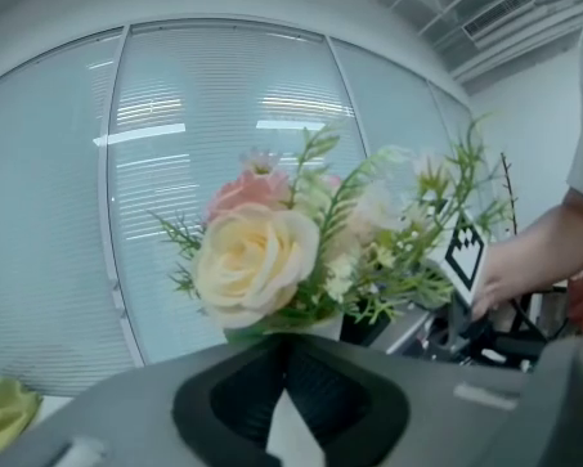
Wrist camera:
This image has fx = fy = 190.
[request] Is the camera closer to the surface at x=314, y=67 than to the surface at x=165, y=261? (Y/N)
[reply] N.
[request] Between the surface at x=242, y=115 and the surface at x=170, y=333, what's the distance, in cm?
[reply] ~87.5 cm.
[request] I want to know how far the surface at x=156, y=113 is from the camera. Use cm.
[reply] ~56.5 cm.
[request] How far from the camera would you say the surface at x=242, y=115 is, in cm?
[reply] ~69.2 cm.
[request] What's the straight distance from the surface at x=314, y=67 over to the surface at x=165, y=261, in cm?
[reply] ~114.9 cm.
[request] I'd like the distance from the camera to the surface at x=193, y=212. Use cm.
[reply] ~61.3 cm.
